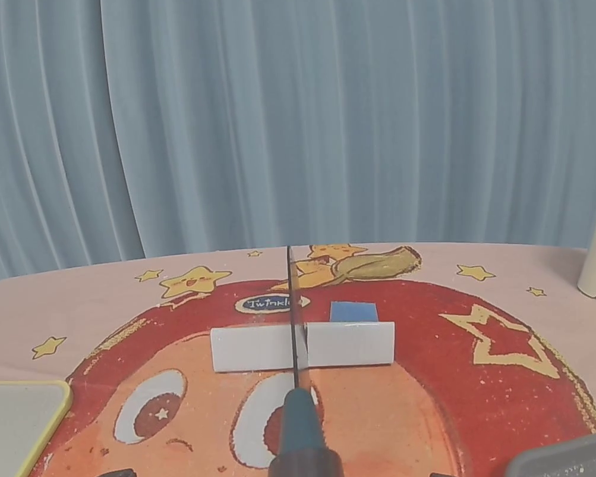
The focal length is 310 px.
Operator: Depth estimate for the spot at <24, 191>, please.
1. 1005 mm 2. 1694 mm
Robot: 1.
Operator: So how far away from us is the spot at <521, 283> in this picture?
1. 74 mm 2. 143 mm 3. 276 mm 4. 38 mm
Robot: 3.
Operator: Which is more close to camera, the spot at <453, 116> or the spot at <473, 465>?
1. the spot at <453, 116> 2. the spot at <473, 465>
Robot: 2.
